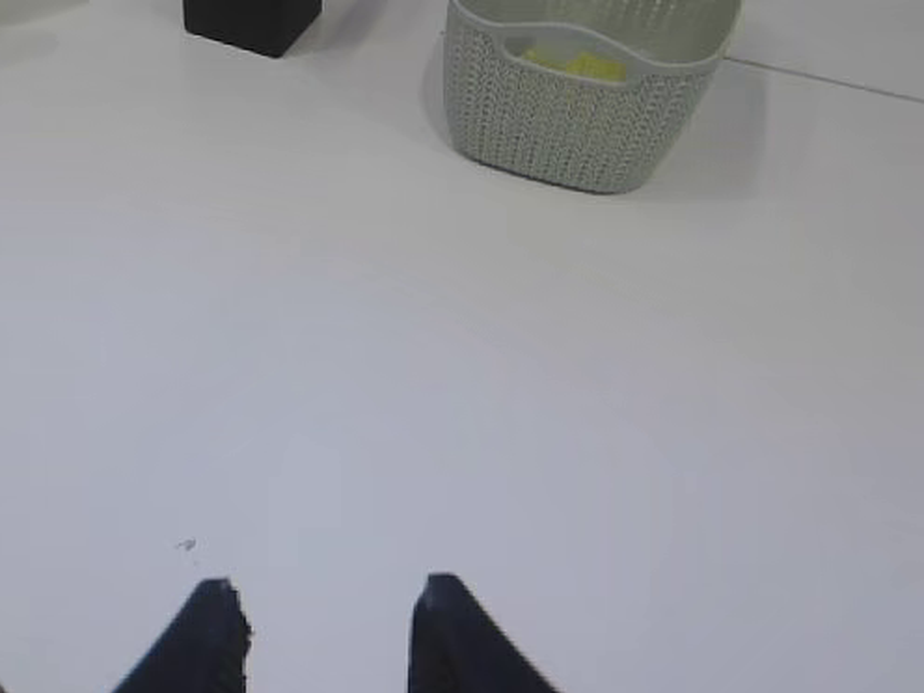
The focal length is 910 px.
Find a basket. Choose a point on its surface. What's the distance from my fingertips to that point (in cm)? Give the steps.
Where the fingertips would meet: pixel (322, 602), depth ≈ 12.1 cm
Basket: pixel (574, 94), depth ≈ 49.0 cm
Forward = object depth − fingertip depth = 49.0 − 12.1 = 36.9 cm
Right of the fingertips ≈ 13.1 cm
Down from the fingertips ≈ -19.4 cm
Straight-line distance = √(forward² + right² + down²) = √(36.9² + 13.1² + (-19.4)²) = 43.7 cm
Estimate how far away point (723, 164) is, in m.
0.566
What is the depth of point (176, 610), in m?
0.357
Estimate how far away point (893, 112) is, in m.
0.614
